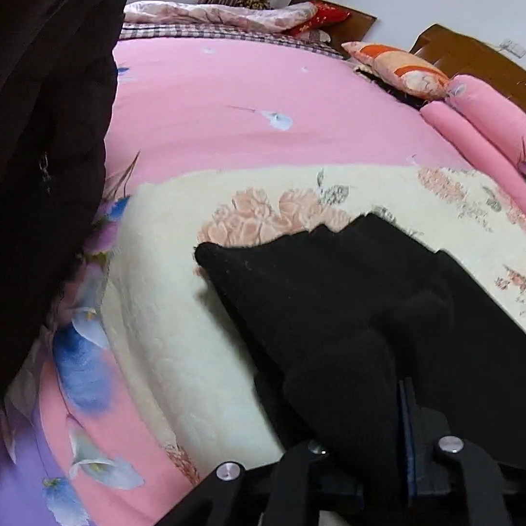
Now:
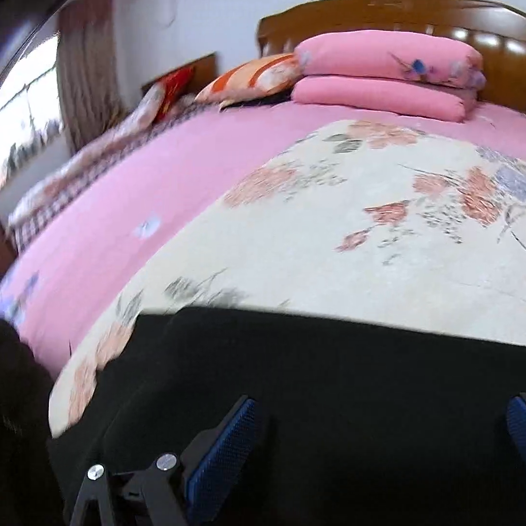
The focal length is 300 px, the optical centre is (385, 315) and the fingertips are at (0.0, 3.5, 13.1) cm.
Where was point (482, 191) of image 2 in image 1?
out of view
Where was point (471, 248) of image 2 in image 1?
out of view
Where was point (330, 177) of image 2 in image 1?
[483, 221]
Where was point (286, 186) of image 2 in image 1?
[459, 203]
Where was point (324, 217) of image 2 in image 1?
[481, 250]
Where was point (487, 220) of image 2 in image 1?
out of view
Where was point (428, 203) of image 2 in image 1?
out of view
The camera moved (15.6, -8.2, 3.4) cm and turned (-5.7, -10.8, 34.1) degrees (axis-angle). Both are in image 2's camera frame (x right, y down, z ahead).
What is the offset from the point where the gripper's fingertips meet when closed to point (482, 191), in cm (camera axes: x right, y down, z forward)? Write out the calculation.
Same point in image 1: out of view, so can't triangulate
Depth by eye: about 29.8 cm
Right of the camera: about 10.7 cm
Down from the camera: about -13.6 cm
Offset = (right, down, depth) - fingertips = (10.7, -13.6, 29.8) - (0.0, 3.5, 13.1) = (10.7, -17.1, 16.7) cm
Would the fingertips close on that exact spot? no
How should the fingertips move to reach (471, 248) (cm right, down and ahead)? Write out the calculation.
Same point in image 1: out of view, so can't triangulate
Depth by eye: about 23.6 cm
Right of the camera: about 7.1 cm
Down from the camera: about -5.5 cm
Offset = (right, down, depth) - fingertips = (7.1, -5.5, 23.6) - (0.0, 3.5, 13.1) = (7.1, -9.0, 10.5) cm
Would the fingertips close on that exact spot? no
